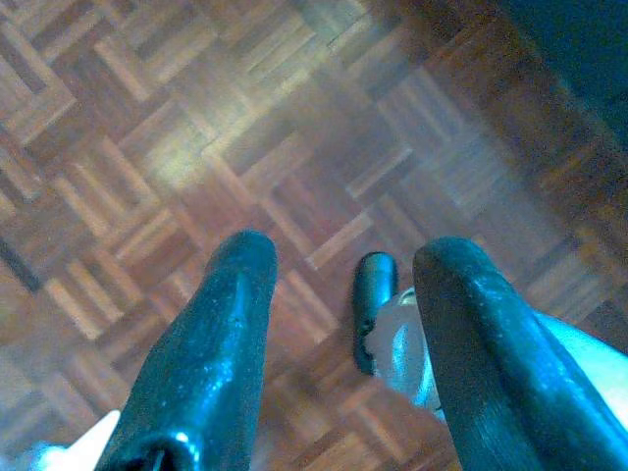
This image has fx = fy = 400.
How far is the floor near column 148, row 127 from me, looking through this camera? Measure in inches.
Approximately 26.5 inches
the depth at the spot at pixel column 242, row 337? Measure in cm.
Approximately 6.3 centimetres
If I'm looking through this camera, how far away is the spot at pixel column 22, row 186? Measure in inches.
Approximately 26.9 inches
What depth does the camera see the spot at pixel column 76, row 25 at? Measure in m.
Approximately 0.676 metres
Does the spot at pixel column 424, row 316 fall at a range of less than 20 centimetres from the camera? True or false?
True
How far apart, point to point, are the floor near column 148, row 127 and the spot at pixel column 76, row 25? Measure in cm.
Approximately 21.4 centimetres
